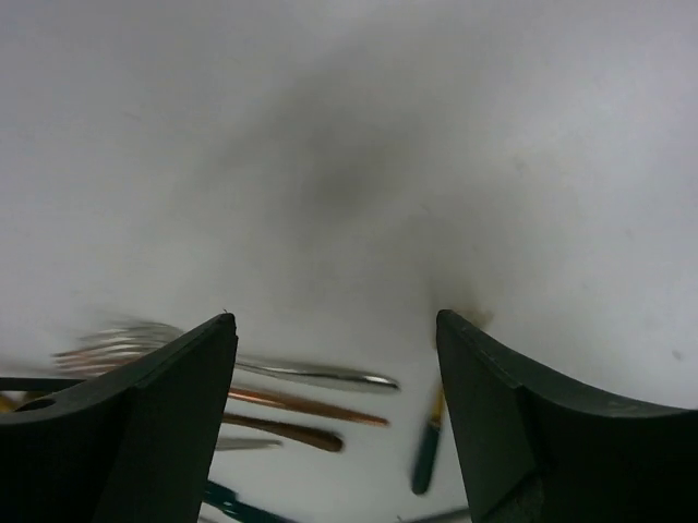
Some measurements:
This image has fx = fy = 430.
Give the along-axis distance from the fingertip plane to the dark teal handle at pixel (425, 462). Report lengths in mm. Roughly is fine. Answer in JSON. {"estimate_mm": 8}
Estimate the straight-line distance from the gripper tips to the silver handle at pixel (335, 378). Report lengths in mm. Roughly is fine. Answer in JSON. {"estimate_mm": 139}
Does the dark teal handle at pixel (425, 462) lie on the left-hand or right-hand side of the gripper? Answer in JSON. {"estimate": "right"}
